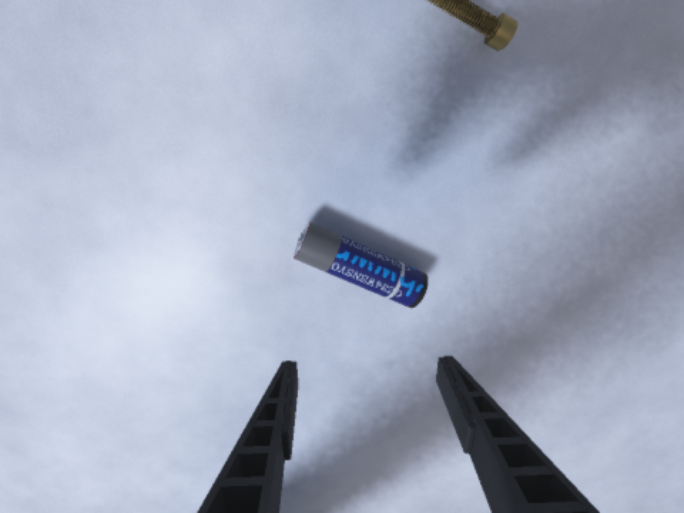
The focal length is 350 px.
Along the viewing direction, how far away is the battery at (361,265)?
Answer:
Approximately 17.7 cm
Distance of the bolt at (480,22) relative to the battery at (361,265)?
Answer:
Approximately 11.7 cm
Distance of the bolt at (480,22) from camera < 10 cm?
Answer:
No
